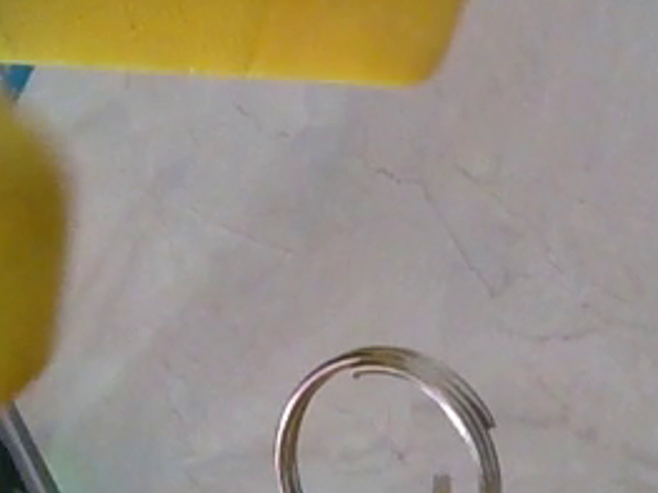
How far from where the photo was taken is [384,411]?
1.182ft

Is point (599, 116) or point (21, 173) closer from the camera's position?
point (21, 173)

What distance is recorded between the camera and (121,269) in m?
0.518

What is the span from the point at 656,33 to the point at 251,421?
223 mm

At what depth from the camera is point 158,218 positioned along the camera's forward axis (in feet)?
1.652

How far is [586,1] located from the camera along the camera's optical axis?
34.0 cm

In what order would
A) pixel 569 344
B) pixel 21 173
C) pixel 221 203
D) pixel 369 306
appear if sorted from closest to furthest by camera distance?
pixel 21 173 → pixel 569 344 → pixel 369 306 → pixel 221 203

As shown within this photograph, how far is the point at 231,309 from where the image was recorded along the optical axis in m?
0.442

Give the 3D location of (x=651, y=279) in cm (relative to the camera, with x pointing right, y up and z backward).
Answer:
(9.9, -1.0, -29.4)

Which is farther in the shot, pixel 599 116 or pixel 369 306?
pixel 369 306

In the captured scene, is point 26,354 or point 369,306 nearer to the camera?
point 26,354

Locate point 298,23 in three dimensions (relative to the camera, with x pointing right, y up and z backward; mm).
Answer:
(-3, 23, -100)

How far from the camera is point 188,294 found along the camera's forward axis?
18.45 inches

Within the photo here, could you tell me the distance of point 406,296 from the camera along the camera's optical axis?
36.8cm

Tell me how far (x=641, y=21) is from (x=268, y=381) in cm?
20.5

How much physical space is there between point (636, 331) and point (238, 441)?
0.616ft

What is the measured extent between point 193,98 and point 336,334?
0.178 metres

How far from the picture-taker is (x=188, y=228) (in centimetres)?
48.3

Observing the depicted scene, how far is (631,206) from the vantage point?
1.003 ft

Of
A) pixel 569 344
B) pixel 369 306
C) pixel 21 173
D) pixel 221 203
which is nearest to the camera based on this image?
pixel 21 173

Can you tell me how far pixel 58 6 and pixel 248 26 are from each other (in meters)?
0.022

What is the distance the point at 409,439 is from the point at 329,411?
0.043m

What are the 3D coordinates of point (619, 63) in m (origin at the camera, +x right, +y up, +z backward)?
(0.098, 0.061, -0.323)
